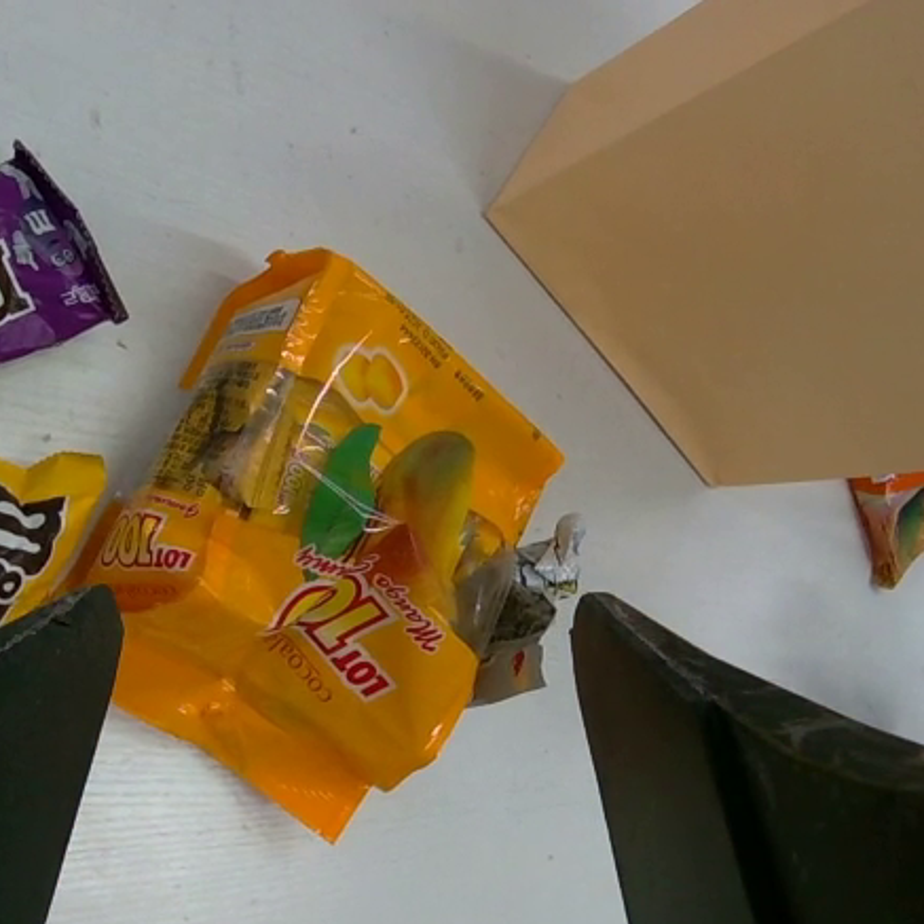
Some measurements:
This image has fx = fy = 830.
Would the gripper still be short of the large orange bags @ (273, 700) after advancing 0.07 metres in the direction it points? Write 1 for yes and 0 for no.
0
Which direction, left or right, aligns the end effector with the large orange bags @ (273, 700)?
left
